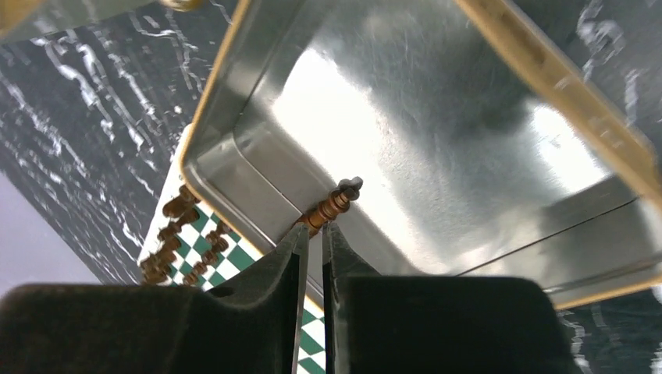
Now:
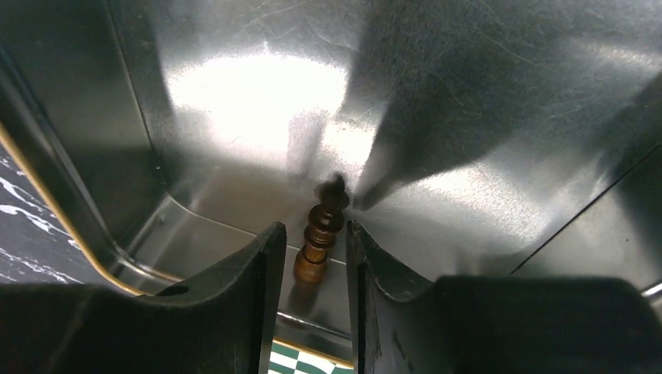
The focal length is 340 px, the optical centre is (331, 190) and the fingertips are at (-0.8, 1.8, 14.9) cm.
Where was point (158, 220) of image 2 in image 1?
[220, 149]
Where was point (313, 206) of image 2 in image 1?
[333, 190]
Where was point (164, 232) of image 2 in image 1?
[220, 158]
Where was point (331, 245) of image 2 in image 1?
[330, 219]
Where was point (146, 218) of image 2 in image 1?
[215, 144]
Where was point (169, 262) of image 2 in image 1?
[217, 180]
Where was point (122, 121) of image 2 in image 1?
[247, 77]
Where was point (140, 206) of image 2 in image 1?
[215, 134]
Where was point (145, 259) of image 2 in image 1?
[204, 171]
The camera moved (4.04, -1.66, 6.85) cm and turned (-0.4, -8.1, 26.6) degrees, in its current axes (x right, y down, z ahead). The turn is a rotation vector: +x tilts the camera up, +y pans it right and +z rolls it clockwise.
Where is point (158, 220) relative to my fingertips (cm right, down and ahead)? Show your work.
In image 1: (220, 149)
Lens distortion: small
Corrected for the turn = (220, 149) rotated by (0.4, 8.1, -26.6) degrees = (263, 190)
Parallax in x = 263 - 158 = 105 px
Pixels from centre = 263 - 331 = -68 px
Depth = (focal length · move right - pixels from centre · move ahead) / parallax = (340 · 4.04 - (-68) · 6.85) / 105 = (1373.6 - (-465.8)) / 105 = 1839.4 / 105 = 17.5 cm
Right of the camera = (x - centre x) · depth / focal length = (158 - 331) · 17.5 / 340 = -8.9 cm
Down from the camera = (y - centre y) · depth / focal length = (220 - 190) · 17.5 / 340 = 1.5 cm
From the fingertips = (right, down, depth) - fingertips = (-8.9, 1.5, 17.5) - (-0.8, 1.8, 14.9) = (-8.1, -0.3, 2.6) cm
Between the fingers? no
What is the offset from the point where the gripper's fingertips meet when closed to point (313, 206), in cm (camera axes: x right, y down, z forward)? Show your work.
In image 1: (333, 190)
Lens distortion: small
Corrected for the turn = (333, 190) rotated by (0.4, 8.1, -26.6) degrees = (379, 176)
Parallax in x = 379 - 313 = 66 px
Pixels from centre = 379 - 331 = 48 px
Depth = (focal length · move right - pixels from centre · move ahead) / parallax = (340 · 4.04 - 48 · 6.85) / 66 = (1373.6 - 328.8) / 66 = 1044.8 / 66 = 15.8 cm
Right of the camera = (x - centre x) · depth / focal length = (313 - 331) · 15.8 / 340 = -0.8 cm
Down from the camera = (y - centre y) · depth / focal length = (206 - 190) · 15.8 / 340 = 0.7 cm
From the fingertips = (right, down, depth) - fingertips = (-0.8, 0.7, 15.8) - (-0.8, 1.8, 14.9) = (0.0, -1.1, 0.9) cm
Between the fingers? maybe
